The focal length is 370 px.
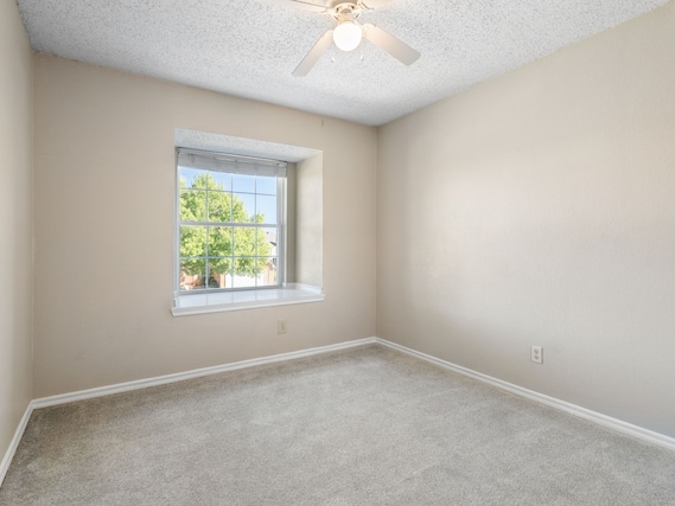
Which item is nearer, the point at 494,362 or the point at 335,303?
the point at 494,362

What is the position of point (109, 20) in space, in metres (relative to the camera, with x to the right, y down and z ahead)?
(-1.30, -1.32, 2.07)

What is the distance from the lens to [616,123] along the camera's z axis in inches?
84.4

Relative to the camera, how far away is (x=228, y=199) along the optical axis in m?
3.73

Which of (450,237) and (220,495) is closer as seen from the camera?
(220,495)

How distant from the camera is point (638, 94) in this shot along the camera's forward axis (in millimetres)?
2056

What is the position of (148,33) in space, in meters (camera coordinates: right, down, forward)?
(-1.14, -1.32, 2.19)

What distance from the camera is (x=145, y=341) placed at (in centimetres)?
275

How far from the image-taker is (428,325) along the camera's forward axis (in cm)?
338

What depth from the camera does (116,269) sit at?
2.64 metres

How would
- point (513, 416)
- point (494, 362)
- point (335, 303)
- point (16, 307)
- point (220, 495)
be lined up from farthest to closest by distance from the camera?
point (335, 303) → point (494, 362) → point (513, 416) → point (16, 307) → point (220, 495)

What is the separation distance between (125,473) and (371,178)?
3214mm

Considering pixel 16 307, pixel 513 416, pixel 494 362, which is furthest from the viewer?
pixel 494 362

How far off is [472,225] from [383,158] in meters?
1.33

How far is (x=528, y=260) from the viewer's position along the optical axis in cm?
259

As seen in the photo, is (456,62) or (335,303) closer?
(456,62)

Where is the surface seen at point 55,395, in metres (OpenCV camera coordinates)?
(-1.90, 0.95, 2.43)

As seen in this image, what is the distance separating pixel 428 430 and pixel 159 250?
2.27 meters

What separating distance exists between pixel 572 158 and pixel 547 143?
0.20m

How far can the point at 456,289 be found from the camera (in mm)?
3117

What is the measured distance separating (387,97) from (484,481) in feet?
9.22

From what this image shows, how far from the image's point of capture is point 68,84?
2463 mm

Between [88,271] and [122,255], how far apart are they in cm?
24
